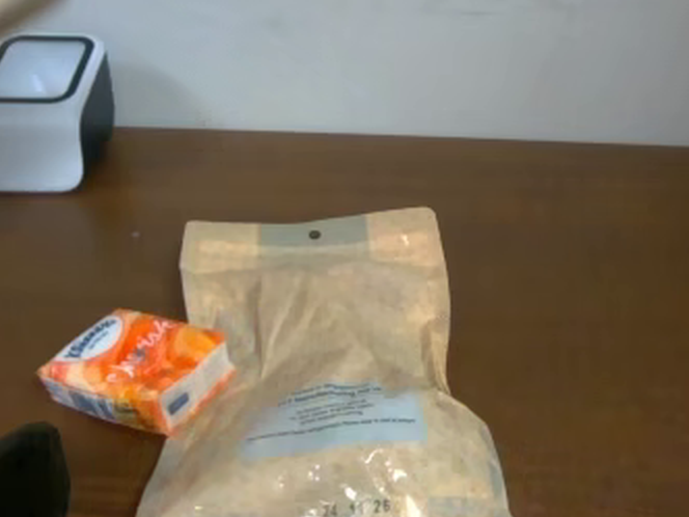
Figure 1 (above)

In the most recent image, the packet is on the left.
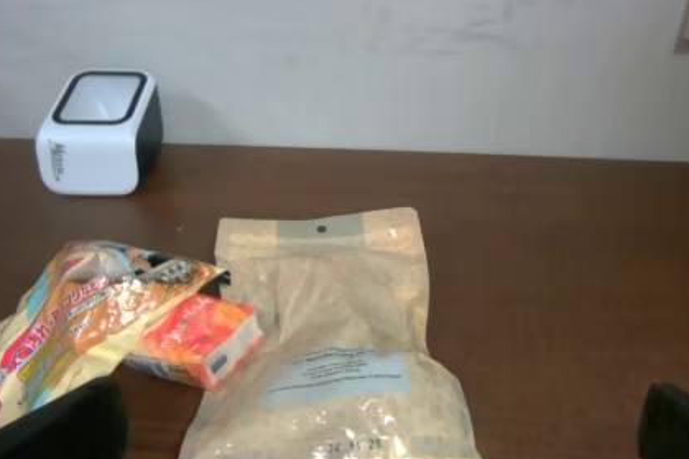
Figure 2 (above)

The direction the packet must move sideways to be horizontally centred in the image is right.
